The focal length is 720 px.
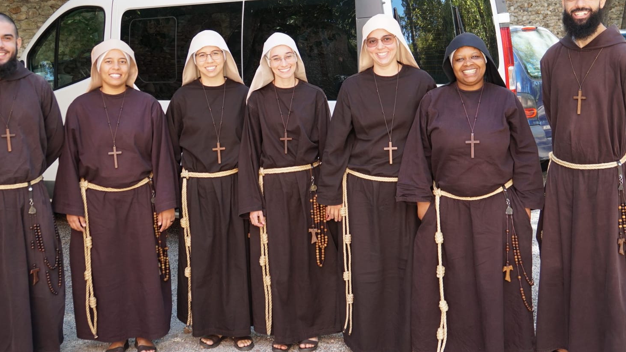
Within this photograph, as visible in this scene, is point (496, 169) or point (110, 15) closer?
point (496, 169)

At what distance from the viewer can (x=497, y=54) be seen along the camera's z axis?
6837 millimetres

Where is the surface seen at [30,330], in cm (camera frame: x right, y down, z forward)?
(-163, 89, 421)

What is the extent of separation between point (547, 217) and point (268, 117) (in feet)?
5.66

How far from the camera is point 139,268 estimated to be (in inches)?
176

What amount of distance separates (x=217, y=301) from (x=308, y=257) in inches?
25.4

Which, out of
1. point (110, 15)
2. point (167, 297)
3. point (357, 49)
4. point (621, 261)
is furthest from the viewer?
point (110, 15)

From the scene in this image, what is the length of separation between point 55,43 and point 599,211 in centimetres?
557

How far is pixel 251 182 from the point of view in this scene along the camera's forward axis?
4.38 meters

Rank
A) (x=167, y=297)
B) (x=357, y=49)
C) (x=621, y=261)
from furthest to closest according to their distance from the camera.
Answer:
(x=357, y=49), (x=167, y=297), (x=621, y=261)

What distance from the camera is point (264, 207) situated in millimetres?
4449

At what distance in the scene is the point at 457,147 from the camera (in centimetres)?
389

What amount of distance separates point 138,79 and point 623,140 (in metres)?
4.51

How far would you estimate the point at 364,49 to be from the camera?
4.21 meters

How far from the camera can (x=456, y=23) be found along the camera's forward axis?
633 cm

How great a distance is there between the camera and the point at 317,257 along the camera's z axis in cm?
448

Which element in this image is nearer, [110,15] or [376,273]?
[376,273]

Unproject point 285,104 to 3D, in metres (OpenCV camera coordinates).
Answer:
(-0.17, -0.43, 4.36)

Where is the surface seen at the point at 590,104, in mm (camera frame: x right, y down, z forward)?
(1467, -376, 3785)

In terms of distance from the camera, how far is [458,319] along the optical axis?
4074 millimetres

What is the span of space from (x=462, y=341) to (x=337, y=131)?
1401mm

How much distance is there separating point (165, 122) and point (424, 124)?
1.58 m
